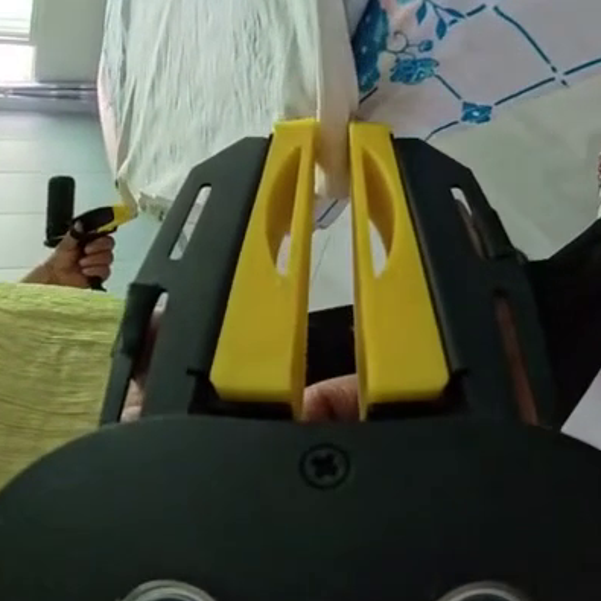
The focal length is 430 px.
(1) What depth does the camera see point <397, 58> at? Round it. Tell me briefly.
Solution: Relative to the camera, point <397, 58> sits at a depth of 16 cm.
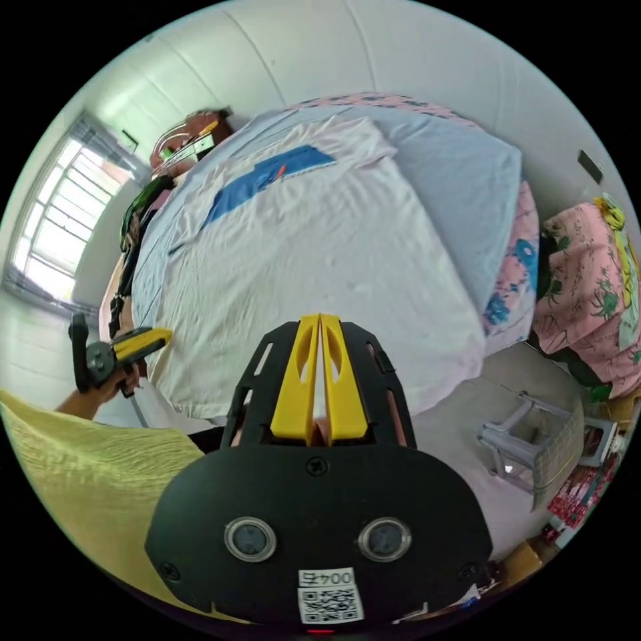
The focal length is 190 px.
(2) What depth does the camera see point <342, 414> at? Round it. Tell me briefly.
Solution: Relative to the camera, point <342, 414> sits at a depth of 6 cm.
